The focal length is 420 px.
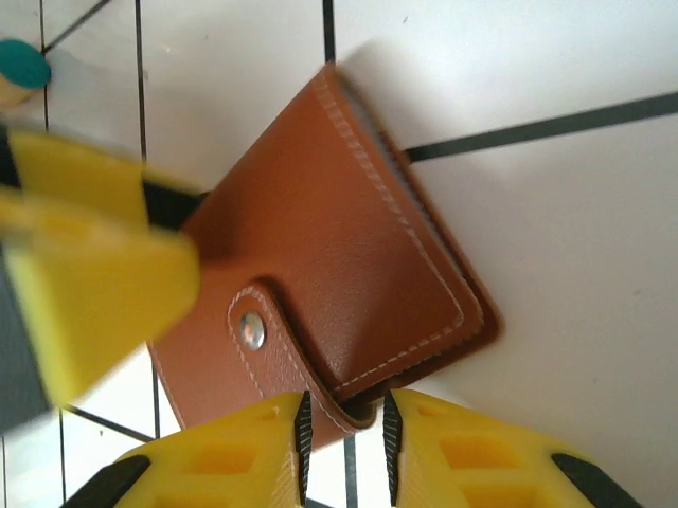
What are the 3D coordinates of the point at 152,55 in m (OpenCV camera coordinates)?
(-0.077, -0.084, 0.171)

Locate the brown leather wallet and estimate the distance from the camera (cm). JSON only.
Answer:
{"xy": [329, 243], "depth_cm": 9.8}

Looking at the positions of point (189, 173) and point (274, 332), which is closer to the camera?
point (274, 332)

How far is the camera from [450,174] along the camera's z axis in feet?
0.325

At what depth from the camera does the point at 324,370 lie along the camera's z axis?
10.2 centimetres

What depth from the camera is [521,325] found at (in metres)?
0.091

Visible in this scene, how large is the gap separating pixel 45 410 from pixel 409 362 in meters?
0.074

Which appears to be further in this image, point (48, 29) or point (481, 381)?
point (48, 29)

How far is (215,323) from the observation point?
12.3 centimetres

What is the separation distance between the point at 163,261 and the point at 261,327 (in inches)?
1.17

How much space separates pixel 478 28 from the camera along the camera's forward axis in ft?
0.309

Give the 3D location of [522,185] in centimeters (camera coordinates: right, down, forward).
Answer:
(4.0, -1.6, 9.0)

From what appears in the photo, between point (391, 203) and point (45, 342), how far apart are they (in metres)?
0.072

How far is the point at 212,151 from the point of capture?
15.0 cm

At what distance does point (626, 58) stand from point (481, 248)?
0.045m

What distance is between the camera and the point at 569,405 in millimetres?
86

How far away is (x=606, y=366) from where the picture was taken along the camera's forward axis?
0.082 meters

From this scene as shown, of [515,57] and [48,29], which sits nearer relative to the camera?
[515,57]
